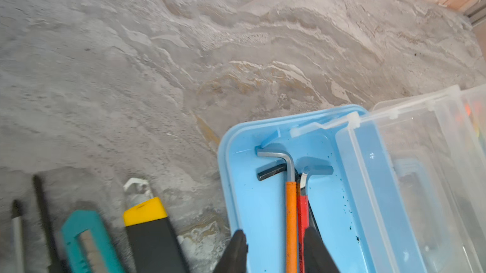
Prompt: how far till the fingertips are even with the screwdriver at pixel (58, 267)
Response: roughly 3.3 centimetres

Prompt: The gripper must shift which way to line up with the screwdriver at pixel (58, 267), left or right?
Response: left

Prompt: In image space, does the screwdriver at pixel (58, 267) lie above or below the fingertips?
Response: below

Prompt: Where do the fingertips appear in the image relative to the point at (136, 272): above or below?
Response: above

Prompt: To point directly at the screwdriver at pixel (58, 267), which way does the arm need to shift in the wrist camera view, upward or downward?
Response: down

